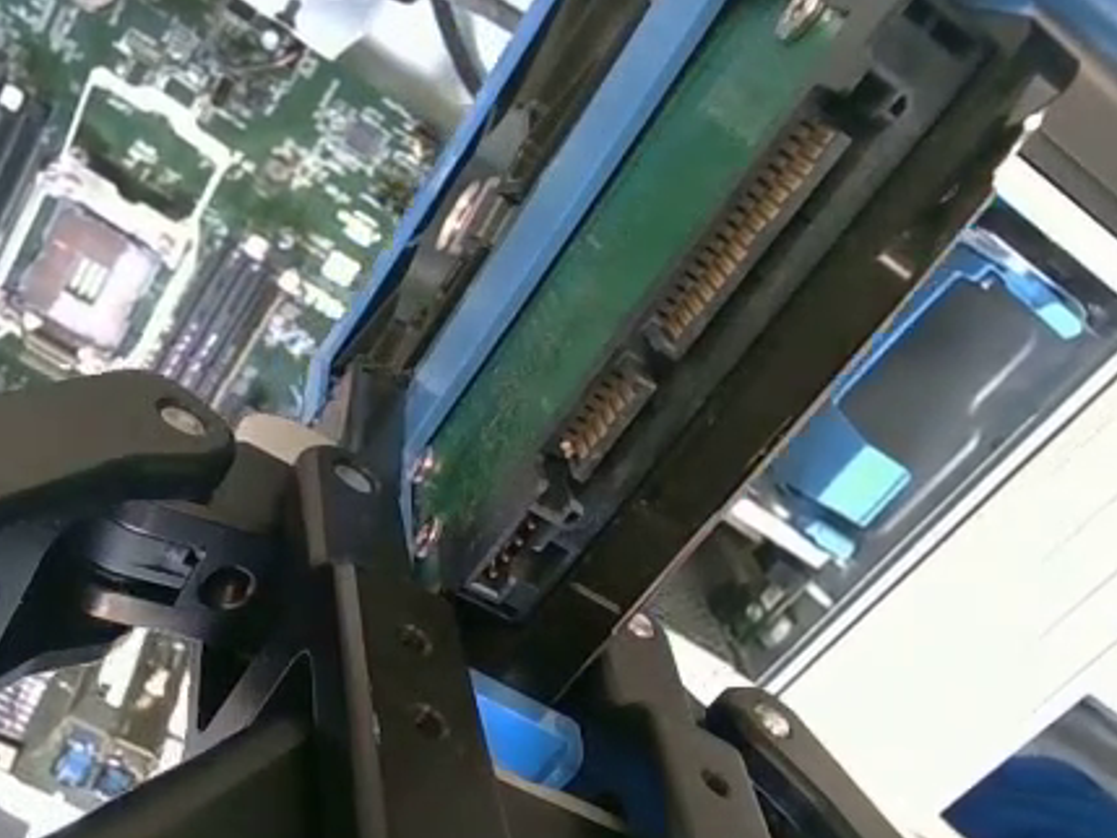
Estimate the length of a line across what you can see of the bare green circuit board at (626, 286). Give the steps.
Physical span ~ 6.3 cm
Edge pixels: (453, 540), (796, 40)
Span in pixels = sqrt((796 - 453)**2 + (540 - 40)**2) = 606 px
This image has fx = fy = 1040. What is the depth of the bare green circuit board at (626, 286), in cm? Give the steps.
Depth = focal length * physical span / span in pixels = 1040 * 6.3 / 606 = 10.8 cm
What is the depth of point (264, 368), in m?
0.50
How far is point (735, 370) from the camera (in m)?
0.10
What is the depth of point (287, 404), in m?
0.51
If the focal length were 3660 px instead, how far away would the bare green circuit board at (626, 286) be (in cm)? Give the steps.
Depth = focal length * physical span / span in pixels = 3660 * 6.3 / 606 = 38.0 cm
